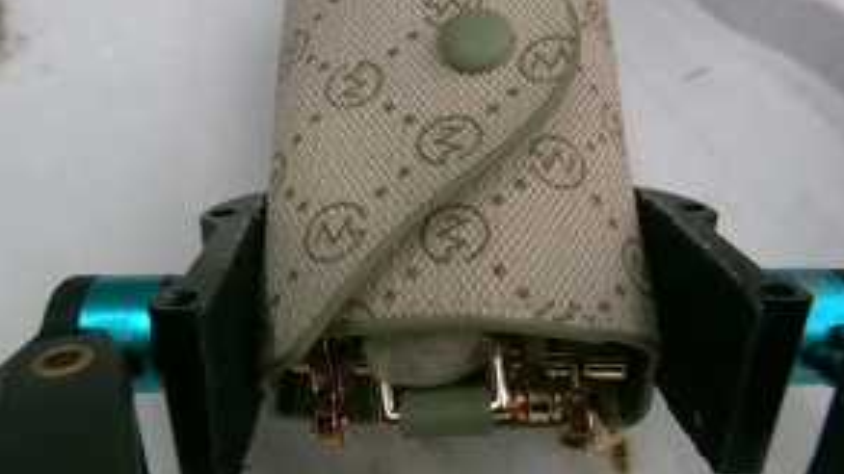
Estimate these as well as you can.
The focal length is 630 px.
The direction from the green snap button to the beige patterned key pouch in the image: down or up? Down.
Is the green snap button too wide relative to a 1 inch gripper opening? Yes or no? No.
